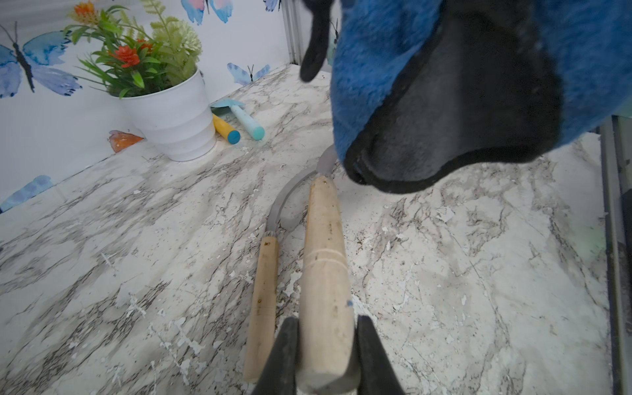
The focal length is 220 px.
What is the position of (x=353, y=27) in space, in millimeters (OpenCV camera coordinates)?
(14, -65, 89)

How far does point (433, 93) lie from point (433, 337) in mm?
195

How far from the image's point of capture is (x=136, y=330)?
8.66 inches

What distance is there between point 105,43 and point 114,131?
221 millimetres

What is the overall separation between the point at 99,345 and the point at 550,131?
0.36 m

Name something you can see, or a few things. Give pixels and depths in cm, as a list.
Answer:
- blue rag [376,67]: 9.1 cm

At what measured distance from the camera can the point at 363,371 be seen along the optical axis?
6.2cm

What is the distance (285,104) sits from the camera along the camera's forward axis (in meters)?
0.50

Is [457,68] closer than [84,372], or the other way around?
[457,68]

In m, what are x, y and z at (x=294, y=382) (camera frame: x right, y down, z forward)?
(-0.007, 0.047, 0.061)

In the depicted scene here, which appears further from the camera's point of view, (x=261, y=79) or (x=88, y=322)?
(x=261, y=79)

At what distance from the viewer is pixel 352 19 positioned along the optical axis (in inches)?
3.47

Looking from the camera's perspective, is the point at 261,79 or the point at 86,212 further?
the point at 261,79

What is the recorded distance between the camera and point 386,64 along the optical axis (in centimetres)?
9.0

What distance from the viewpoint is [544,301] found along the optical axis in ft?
0.69

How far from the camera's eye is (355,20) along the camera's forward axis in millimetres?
87

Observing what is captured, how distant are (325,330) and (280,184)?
27.7 cm

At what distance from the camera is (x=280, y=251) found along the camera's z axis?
26.5 cm
